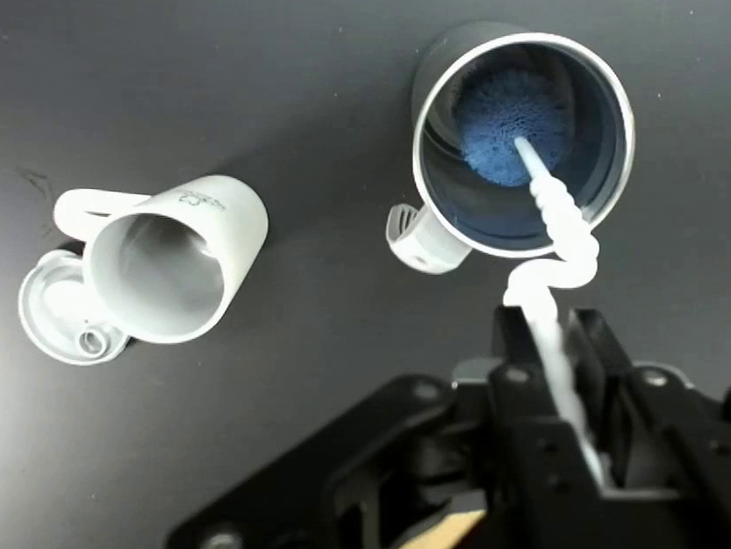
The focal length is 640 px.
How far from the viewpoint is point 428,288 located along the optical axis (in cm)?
51.2

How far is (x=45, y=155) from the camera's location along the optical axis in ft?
1.643

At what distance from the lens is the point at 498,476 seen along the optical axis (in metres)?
0.108

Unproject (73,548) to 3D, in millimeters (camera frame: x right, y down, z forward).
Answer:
(-274, 260, 642)

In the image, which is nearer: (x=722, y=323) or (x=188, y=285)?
(x=188, y=285)

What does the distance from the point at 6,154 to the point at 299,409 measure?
29.6 cm

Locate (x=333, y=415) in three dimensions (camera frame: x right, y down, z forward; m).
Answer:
(-0.027, 0.122, 0.564)

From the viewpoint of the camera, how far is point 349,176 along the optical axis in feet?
1.589

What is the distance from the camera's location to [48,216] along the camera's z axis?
0.518 meters

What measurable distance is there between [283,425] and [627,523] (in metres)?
0.508

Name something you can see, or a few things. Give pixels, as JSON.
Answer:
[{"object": "brush", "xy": [560, 213]}]

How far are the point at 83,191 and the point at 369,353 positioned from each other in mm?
242

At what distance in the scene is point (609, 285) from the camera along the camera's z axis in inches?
19.56

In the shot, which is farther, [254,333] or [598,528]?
[254,333]

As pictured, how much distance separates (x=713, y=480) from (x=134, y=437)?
1.881 ft

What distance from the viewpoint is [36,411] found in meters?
0.587

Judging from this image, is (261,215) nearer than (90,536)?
Yes

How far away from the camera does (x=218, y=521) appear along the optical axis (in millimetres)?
89
